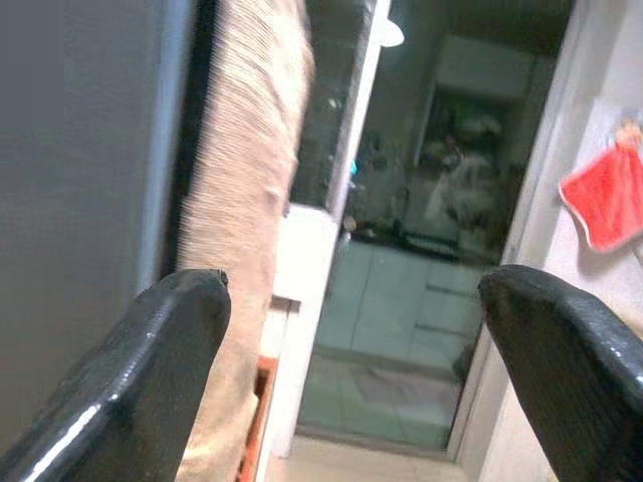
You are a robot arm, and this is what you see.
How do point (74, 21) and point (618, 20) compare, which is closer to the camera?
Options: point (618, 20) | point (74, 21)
point (74, 21)
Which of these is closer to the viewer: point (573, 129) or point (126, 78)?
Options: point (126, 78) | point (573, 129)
point (126, 78)
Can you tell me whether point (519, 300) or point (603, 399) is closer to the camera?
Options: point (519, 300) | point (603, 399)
point (603, 399)
